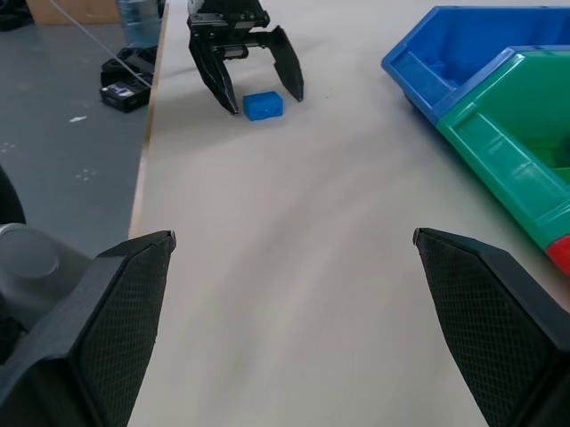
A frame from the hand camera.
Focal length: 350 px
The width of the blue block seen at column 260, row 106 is 21 mm.
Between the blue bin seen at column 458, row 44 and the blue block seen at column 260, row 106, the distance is 201 mm.
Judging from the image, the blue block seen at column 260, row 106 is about 34 mm long.
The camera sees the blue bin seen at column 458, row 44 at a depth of 331 mm.
